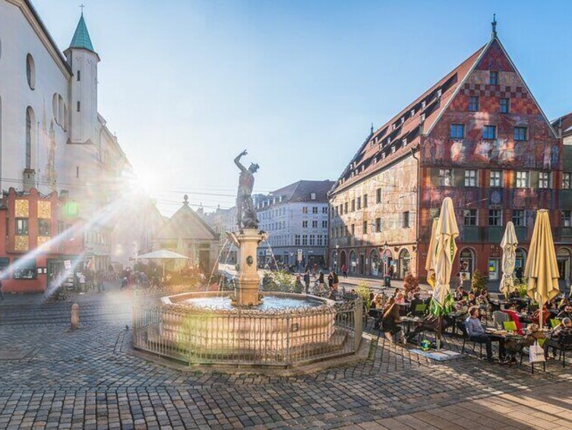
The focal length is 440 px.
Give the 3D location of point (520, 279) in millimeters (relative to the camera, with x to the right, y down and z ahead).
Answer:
(15354, 4228, 28646)

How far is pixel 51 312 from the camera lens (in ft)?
65.2

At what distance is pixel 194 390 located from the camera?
8.37 metres

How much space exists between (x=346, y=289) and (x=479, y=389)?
48.7 feet

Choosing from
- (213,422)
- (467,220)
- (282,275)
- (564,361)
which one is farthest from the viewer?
(467,220)

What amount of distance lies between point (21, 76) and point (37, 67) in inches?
157

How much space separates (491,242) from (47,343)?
37106mm

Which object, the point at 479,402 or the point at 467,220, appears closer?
the point at 479,402

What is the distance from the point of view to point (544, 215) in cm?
1281

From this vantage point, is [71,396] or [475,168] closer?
[71,396]

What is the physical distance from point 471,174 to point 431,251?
27.8 metres

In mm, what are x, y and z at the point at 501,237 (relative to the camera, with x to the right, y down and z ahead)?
(19520, 2068, 39618)

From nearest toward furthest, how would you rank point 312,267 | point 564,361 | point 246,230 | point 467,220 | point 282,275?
point 564,361 → point 246,230 → point 282,275 → point 467,220 → point 312,267

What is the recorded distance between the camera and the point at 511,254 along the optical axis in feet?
68.7

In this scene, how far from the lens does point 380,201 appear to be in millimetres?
46295

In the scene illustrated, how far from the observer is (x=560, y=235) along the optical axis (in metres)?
41.5

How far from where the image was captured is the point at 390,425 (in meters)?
6.93

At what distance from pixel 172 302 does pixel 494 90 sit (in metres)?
36.9

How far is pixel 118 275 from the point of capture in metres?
45.1

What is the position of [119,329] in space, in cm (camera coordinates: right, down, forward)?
(-579, 397, 1518)

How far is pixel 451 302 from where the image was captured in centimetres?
1556

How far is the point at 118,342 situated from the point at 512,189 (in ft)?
125

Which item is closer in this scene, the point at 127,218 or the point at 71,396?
the point at 71,396
